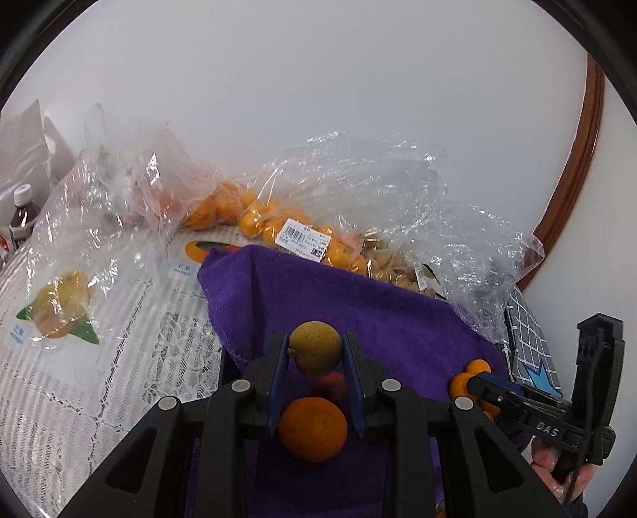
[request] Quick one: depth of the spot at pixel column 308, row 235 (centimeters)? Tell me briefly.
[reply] About 28.8 centimeters from the camera.
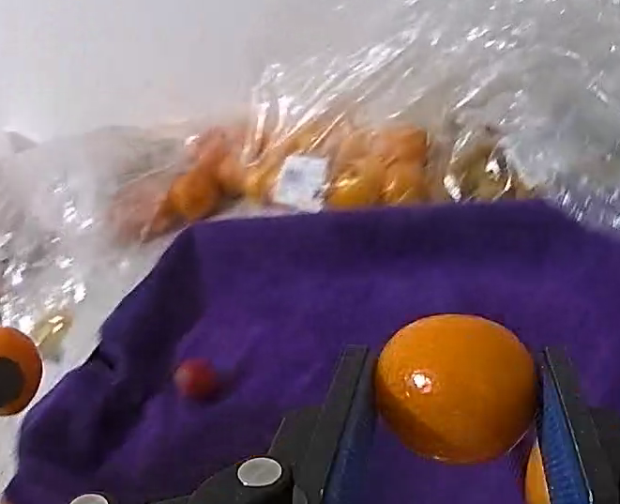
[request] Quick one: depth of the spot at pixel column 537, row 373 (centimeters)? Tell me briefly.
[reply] About 10.9 centimeters from the camera.
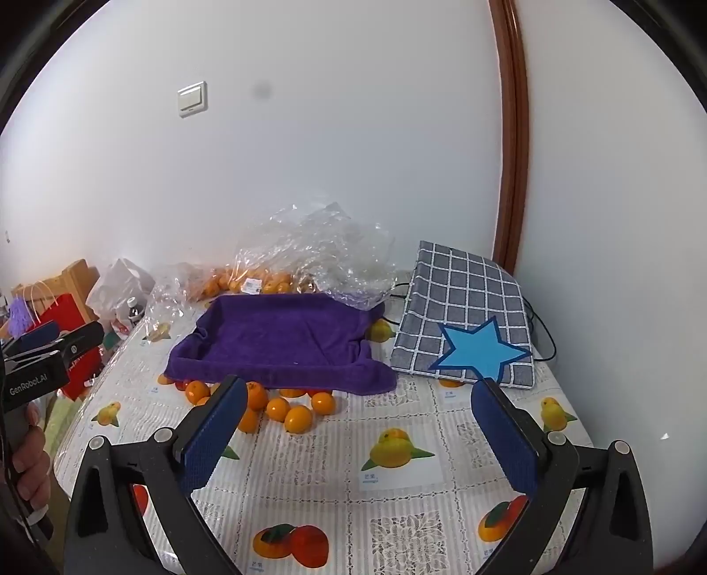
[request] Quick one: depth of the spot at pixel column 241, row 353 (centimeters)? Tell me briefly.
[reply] About 45.3 centimeters from the camera.
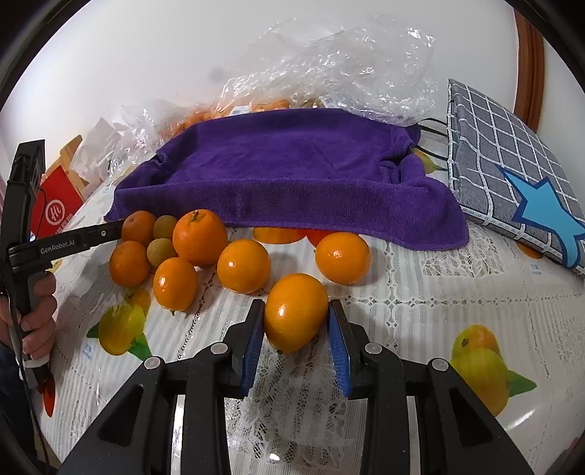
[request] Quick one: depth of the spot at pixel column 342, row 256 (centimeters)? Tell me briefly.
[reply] About 12.7 centimeters from the camera.
